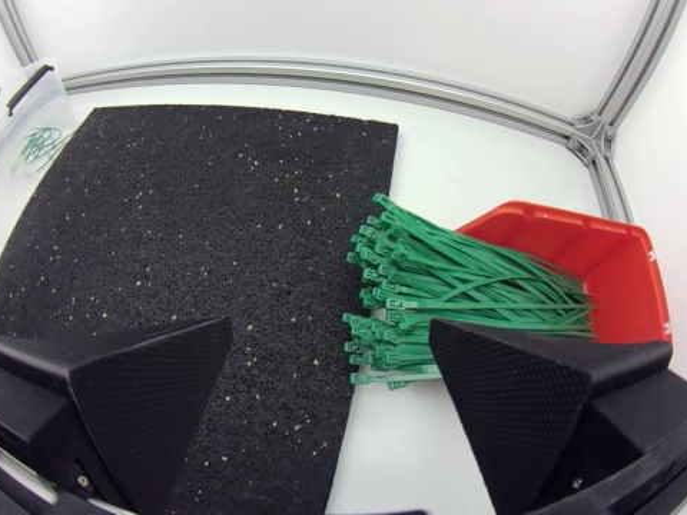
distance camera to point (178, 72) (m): 0.483
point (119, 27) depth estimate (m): 0.420
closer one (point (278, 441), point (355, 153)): point (278, 441)
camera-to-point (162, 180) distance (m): 0.378
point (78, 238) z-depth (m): 0.336
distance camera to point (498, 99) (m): 0.447
